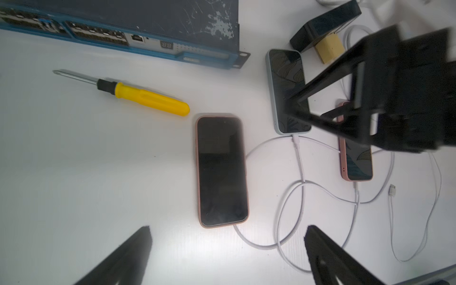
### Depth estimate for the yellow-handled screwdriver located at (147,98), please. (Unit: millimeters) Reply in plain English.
From the viewpoint of this photo, the yellow-handled screwdriver located at (147,98) is 210 mm away.

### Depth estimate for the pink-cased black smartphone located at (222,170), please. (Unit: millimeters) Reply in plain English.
From the viewpoint of this photo, the pink-cased black smartphone located at (222,170) is 236 mm away.

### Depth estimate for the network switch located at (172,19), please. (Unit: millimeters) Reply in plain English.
From the viewpoint of this photo, the network switch located at (172,19) is 205 mm away.

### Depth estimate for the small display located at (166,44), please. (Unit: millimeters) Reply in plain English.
From the viewpoint of this photo, the small display located at (166,44) is 215 mm away.

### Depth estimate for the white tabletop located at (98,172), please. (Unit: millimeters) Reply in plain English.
From the viewpoint of this photo, the white tabletop located at (98,172) is 196 mm away.

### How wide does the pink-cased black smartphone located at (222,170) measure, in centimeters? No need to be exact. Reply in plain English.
The breadth of the pink-cased black smartphone located at (222,170) is about 8 cm.

